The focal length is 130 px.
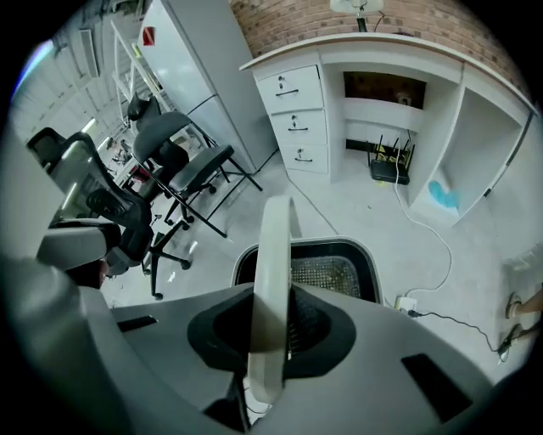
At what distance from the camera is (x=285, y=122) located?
583 millimetres

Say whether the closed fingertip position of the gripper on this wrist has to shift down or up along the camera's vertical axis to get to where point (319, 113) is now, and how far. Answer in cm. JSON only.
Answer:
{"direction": "up", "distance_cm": 51.9}

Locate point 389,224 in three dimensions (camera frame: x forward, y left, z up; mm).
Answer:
(533, -609, -35)

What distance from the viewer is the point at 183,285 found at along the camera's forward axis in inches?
27.98

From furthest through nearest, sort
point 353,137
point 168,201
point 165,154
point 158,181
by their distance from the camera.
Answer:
point 168,201
point 353,137
point 165,154
point 158,181

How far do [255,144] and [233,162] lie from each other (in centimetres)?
29.0

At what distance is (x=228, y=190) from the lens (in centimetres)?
110.9

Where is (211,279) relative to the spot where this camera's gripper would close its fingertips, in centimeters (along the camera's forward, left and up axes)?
(57.7, 36.6, -32.1)

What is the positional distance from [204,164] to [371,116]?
1.081 m

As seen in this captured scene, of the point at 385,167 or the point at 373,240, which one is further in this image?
the point at 385,167

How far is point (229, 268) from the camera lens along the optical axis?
27.31 inches

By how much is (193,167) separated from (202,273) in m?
0.652

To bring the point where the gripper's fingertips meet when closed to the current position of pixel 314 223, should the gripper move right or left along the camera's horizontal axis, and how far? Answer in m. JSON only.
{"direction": "right", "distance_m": 0.231}

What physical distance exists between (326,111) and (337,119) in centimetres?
19.1

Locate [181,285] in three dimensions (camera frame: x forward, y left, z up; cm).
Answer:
(72.1, 64.8, -47.0)

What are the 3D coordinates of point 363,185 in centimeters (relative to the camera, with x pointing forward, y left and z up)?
(70.7, -57.5, 20.7)

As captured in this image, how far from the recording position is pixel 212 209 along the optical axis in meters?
1.038

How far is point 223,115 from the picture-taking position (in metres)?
0.666

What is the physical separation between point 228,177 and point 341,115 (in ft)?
3.630

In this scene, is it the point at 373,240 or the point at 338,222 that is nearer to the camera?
the point at 373,240

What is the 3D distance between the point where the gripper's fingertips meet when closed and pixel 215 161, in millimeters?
662

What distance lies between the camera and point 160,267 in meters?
0.871

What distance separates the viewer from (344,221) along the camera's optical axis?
0.634 metres

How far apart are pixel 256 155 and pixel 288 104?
1.895 ft

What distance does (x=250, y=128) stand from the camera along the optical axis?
2.852ft

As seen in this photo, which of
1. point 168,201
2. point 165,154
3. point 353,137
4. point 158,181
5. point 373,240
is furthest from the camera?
point 168,201

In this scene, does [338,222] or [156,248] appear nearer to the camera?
[338,222]
